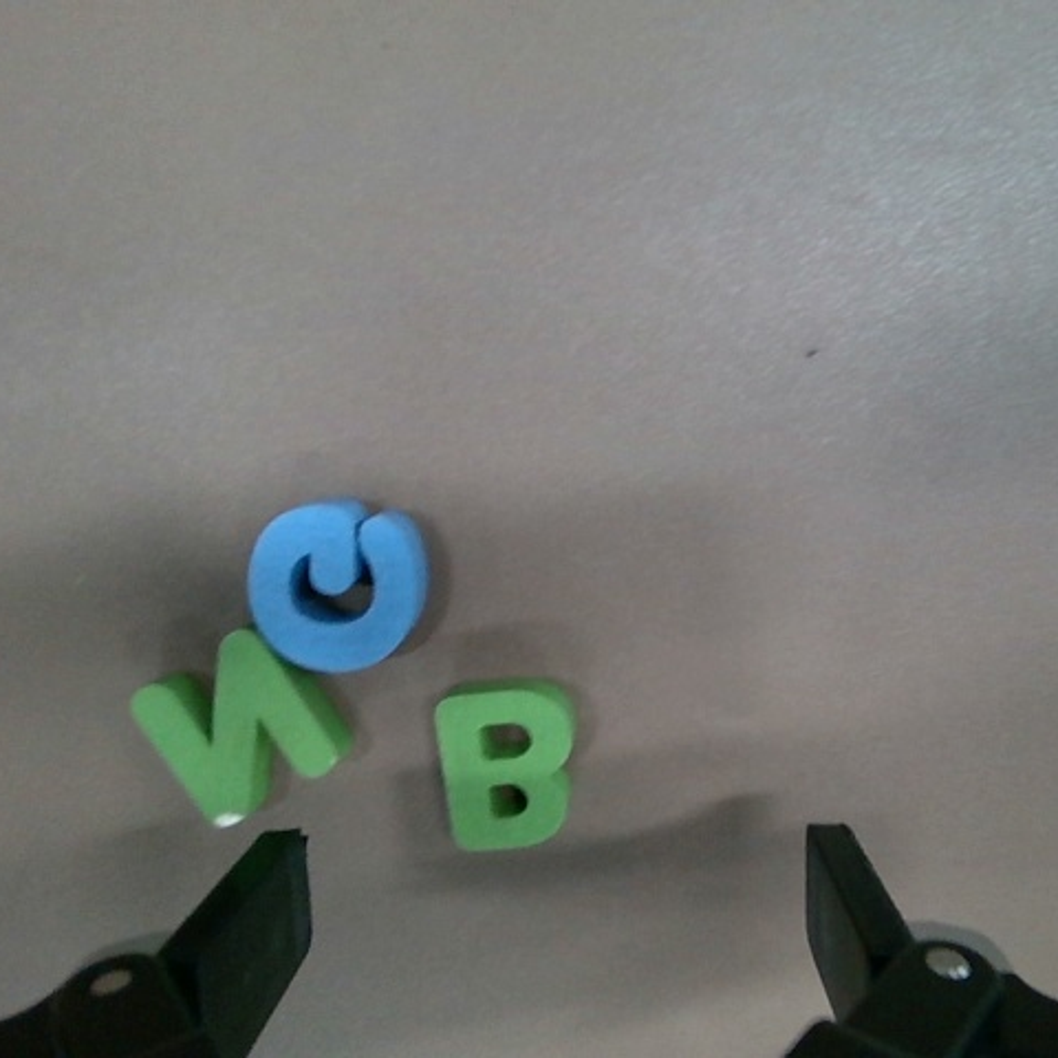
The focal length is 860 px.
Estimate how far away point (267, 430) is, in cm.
16.0
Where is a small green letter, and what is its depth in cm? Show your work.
Position in the image: (503, 732)
Opposite edges: (501, 681), (516, 848)
Apparent span = √((516 - 501)² + (848 - 681)²) = 168 px
Real span ≈ 3.3 cm
Distance = focal length × real span / apparent span = 860 × 3.3 / 168 = 16.9 cm
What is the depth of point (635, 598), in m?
0.163
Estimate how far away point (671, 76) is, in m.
0.149
